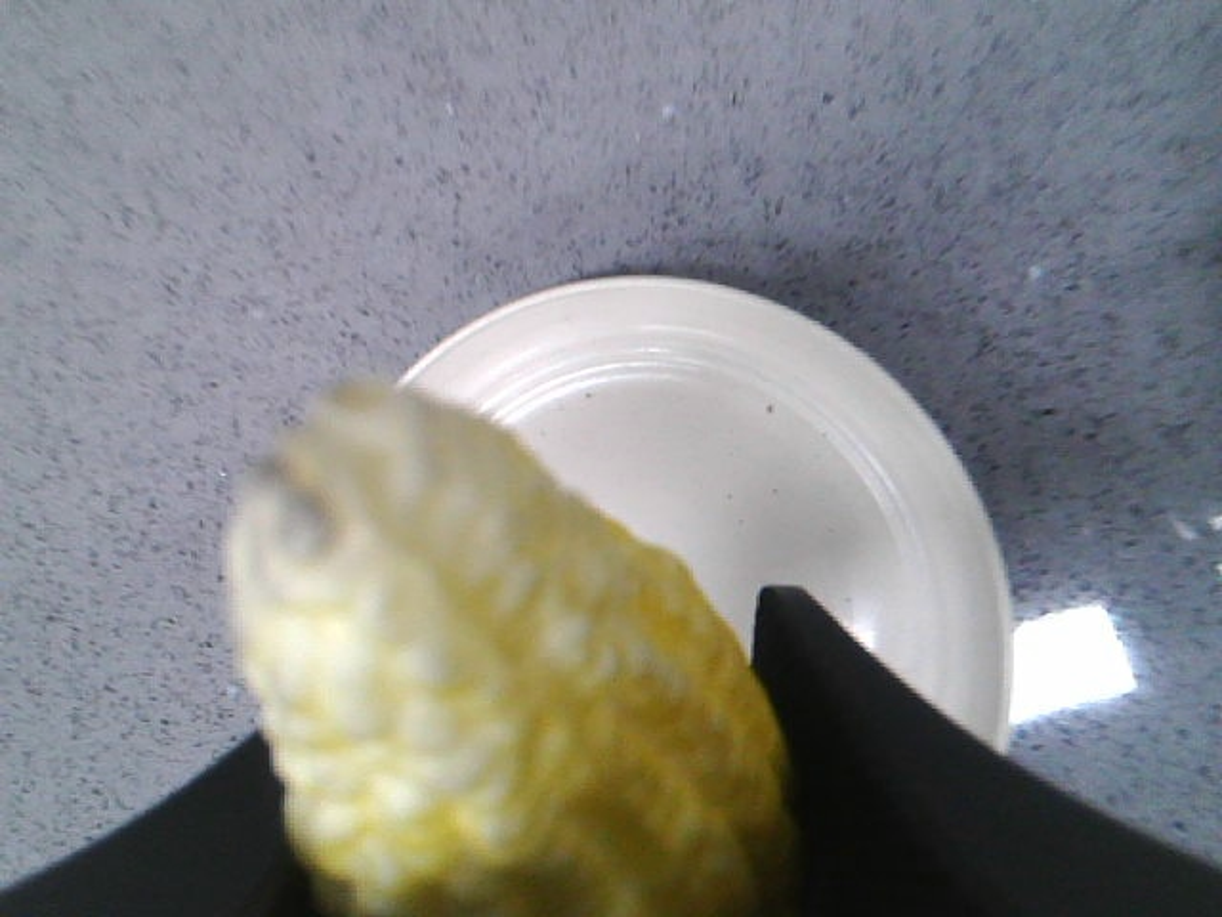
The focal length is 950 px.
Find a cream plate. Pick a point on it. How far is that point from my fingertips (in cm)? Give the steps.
Where the fingertips would meet: at (589, 655), depth: about 12.0 cm
Cream plate: at (711, 415), depth: about 28.6 cm
Forward = object depth - fingertip depth = 28.6 - 12.0 = 16.6 cm
Right of the fingertips: about 3.7 cm
Down from the fingertips: about -3.1 cm
Straight-line distance = sqrt(forward^2 + right^2 + down^2) = sqrt(16.6^2 + 3.7^2 + (-3.1)^2) = 17.3 cm
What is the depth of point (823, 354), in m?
0.265
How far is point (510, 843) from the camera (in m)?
0.073
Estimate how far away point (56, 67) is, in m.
0.372
